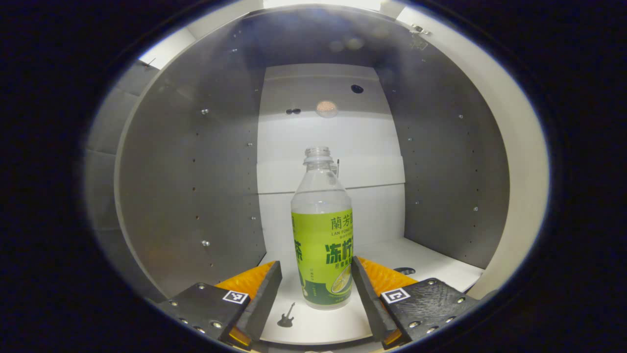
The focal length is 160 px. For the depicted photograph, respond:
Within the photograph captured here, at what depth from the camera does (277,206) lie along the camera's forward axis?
0.324 metres

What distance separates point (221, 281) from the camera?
12.0cm

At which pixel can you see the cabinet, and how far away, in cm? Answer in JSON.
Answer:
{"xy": [196, 186], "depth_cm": 12.3}

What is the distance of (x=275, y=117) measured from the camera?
0.345 metres

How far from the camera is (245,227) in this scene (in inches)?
9.12

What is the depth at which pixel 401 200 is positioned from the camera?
13.24 inches

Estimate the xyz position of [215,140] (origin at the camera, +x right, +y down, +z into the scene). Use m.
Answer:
(-0.122, -0.054, 0.162)

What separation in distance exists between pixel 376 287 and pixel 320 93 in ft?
1.442

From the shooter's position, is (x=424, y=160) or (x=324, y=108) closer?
(x=424, y=160)

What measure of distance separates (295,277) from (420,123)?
0.408m

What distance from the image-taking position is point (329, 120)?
34.8 cm

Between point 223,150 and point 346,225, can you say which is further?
point 223,150

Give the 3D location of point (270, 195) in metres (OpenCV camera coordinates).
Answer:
(-0.092, 0.041, 0.325)

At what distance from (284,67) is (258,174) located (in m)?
0.387

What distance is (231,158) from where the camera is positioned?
0.207 m

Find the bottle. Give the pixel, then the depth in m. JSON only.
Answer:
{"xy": [322, 235], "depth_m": 0.120}

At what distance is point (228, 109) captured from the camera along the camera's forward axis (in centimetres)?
18.7

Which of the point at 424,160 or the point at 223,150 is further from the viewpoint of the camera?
the point at 424,160

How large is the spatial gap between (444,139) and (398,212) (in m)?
0.222
